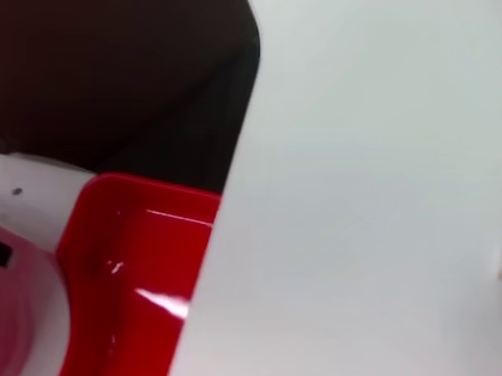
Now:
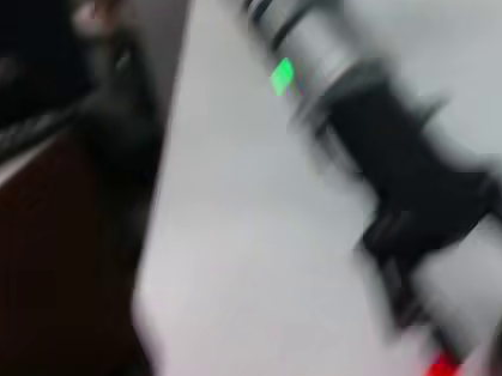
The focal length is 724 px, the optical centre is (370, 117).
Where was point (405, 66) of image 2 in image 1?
out of view
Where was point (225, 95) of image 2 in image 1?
out of view
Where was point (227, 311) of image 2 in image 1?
[334, 24]
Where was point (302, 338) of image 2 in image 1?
[444, 89]
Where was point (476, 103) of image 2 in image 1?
out of view
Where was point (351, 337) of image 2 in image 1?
out of view
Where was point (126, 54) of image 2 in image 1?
out of view
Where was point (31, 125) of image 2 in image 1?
out of view
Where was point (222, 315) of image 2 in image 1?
[326, 27]
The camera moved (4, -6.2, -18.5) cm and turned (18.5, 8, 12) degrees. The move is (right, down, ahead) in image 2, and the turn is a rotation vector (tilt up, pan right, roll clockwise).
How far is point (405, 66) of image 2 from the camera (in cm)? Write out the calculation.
Same point in image 1: out of view, so can't triangulate
Estimated depth ≈ 61.0 cm
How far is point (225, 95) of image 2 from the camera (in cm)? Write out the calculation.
Same point in image 1: out of view, so can't triangulate
Estimated depth ≈ 59.2 cm
